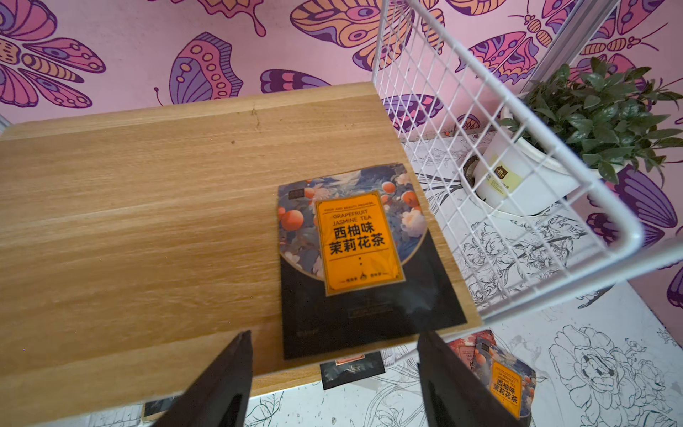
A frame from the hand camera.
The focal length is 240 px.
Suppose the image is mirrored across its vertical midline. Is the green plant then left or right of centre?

left

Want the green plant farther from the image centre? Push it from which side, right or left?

left

